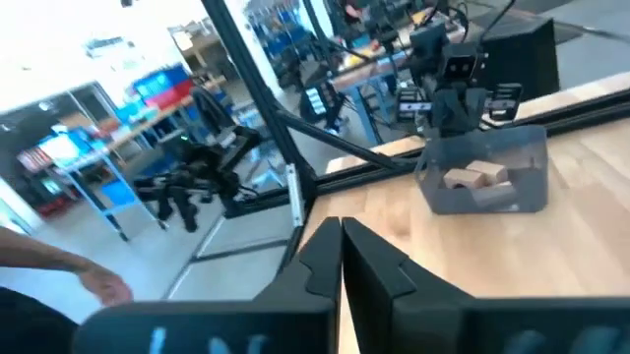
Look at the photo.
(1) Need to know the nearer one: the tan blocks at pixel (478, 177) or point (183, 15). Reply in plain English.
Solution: Of the tan blocks at pixel (478, 177) and point (183, 15), the one in front from the camera's view is the tan blocks at pixel (478, 177).
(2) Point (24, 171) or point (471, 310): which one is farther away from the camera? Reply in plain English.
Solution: From the camera's viewpoint, the farther of point (24, 171) and point (471, 310) is point (24, 171).
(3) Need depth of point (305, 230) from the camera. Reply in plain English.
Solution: The estimated depth of point (305, 230) from the camera is 0.69 m.
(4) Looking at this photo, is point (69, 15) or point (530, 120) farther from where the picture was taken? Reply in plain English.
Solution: Ranking point (69, 15) and point (530, 120) by depth, the farther comes out as point (69, 15).
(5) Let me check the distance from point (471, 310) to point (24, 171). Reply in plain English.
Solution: In the real scene, point (471, 310) and point (24, 171) are separated by 5.92 m, point to point.
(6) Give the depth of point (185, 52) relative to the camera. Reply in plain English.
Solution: Measured from the camera, point (185, 52) is 4.68 m away.
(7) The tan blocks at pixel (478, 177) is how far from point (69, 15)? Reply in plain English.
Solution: In the real scene, point (69, 15) and the tan blocks at pixel (478, 177) are separated by 5.46 m, point to point.
